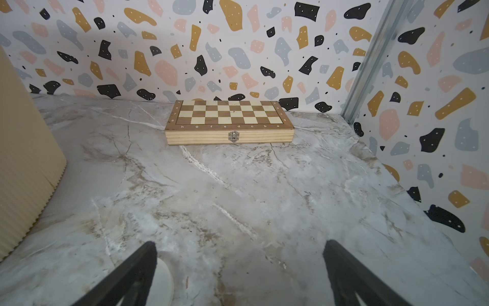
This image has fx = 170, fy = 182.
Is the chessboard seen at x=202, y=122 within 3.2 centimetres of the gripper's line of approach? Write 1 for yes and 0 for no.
0
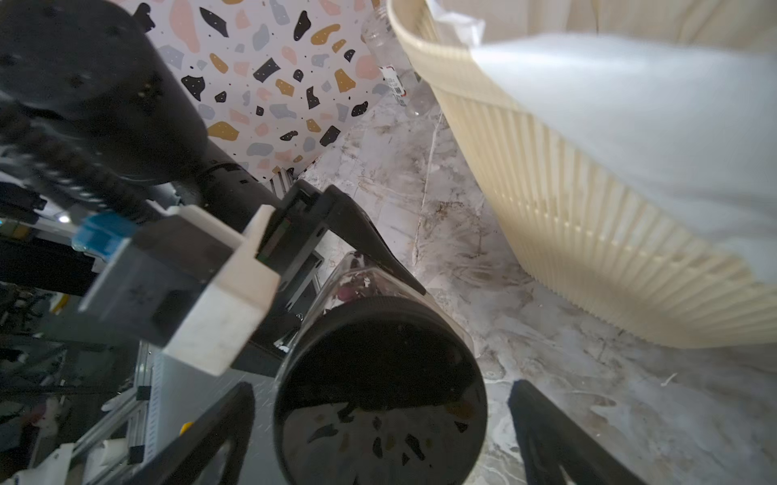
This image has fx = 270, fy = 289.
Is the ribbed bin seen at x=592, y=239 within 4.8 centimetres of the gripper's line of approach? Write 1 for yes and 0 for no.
0
